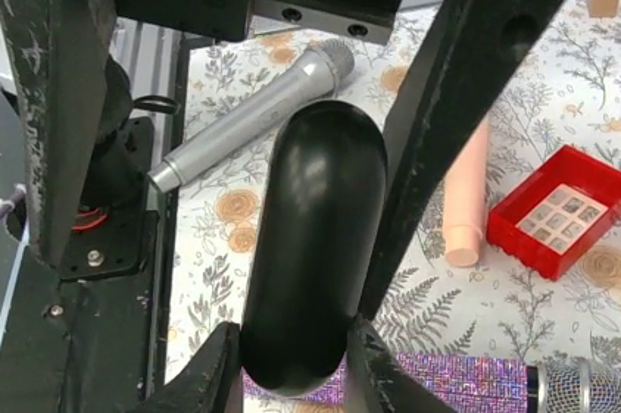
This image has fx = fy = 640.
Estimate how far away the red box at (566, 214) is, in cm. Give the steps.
Actual size ~ 7.1 cm
Endpoints: (529, 178), (594, 242)
Size in pixels = sqrt((594 - 529)**2 + (242 - 178)**2) = 91 px
Distance from the camera = focal length * actual size / size in pixels = 640 * 7.1 / 91 = 49.9 cm
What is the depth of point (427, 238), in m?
0.512
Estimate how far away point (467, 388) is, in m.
0.389
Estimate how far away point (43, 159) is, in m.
0.144
